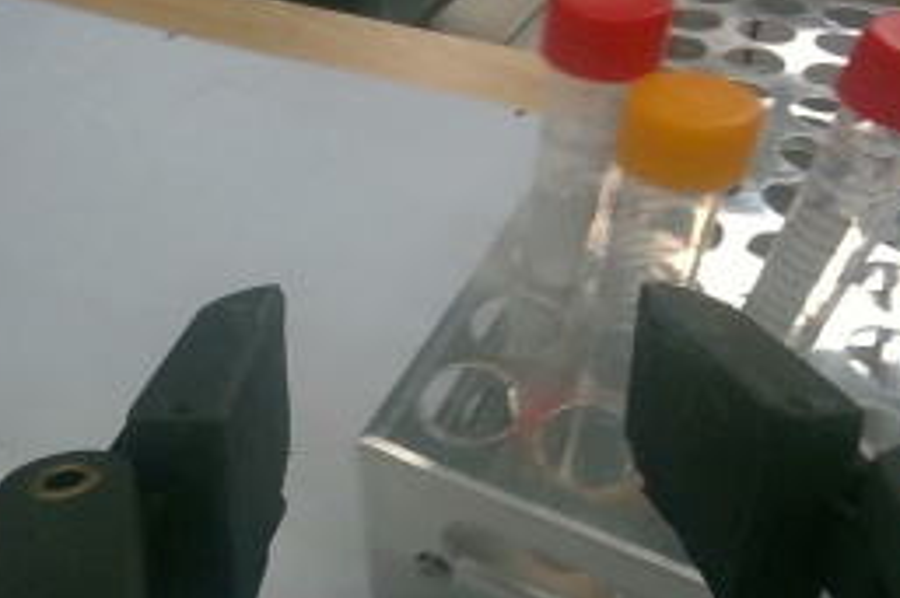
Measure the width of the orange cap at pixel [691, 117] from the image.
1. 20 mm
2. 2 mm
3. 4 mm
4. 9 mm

1

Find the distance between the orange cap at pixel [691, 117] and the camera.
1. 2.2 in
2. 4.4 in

2

